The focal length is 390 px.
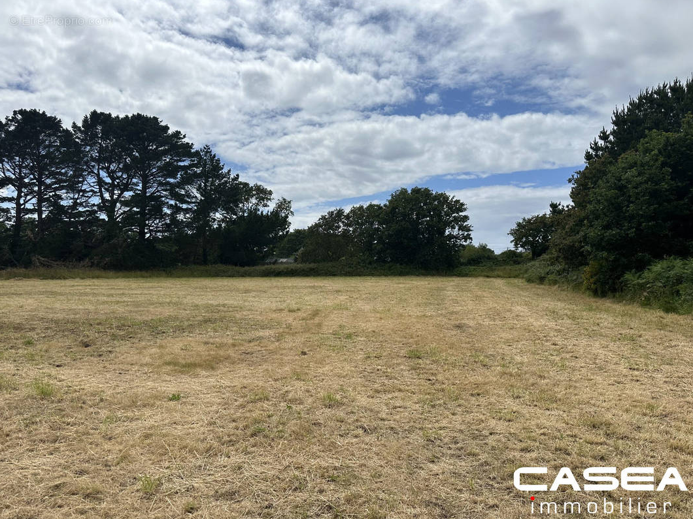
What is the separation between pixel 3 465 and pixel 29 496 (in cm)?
63

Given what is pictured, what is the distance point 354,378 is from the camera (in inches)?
194

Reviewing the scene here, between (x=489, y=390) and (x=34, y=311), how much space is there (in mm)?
11002

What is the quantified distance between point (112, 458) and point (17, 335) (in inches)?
236

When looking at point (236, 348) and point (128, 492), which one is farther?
point (236, 348)

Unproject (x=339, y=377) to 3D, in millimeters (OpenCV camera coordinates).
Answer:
(-87, 1491, 4973)

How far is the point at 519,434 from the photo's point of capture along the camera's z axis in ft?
10.8

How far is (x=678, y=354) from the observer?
5915 mm

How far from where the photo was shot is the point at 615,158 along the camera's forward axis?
24.9m

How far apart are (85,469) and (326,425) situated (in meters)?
1.83

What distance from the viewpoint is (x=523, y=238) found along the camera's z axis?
113 feet

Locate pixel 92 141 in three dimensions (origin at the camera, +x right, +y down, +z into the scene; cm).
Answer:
(-2238, -1036, 3462)

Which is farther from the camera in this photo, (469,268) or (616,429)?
(469,268)

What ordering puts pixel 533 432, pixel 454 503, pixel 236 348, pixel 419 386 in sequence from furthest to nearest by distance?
pixel 236 348, pixel 419 386, pixel 533 432, pixel 454 503

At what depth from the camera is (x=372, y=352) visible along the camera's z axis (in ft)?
20.5

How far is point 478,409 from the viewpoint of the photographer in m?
3.87

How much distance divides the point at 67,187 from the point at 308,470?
39072mm

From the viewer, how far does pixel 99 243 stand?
111 feet

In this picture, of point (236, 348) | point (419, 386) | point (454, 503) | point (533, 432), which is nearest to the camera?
point (454, 503)

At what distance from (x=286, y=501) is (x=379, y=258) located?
36538mm

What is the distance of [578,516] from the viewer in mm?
2292

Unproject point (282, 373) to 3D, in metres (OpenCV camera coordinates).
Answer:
(-0.84, 1.49, 5.16)

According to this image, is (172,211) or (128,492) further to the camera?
(172,211)
